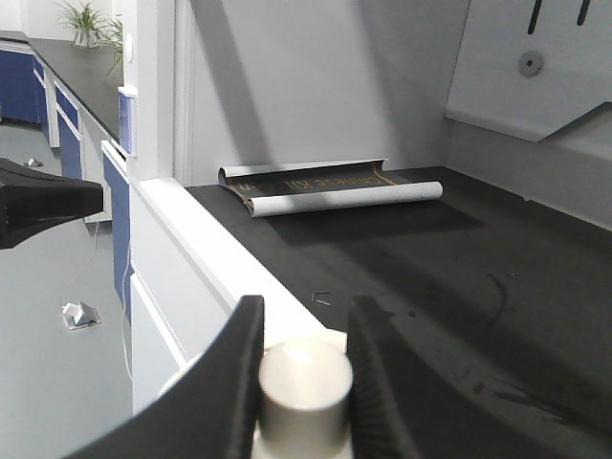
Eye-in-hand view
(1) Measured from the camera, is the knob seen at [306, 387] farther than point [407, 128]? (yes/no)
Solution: no
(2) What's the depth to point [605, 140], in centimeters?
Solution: 92 centimeters
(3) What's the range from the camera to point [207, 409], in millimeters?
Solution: 70 millimeters
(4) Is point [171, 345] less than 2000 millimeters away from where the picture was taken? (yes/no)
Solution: yes
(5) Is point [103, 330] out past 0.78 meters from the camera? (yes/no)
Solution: yes
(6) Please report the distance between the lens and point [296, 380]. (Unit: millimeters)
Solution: 107 millimeters
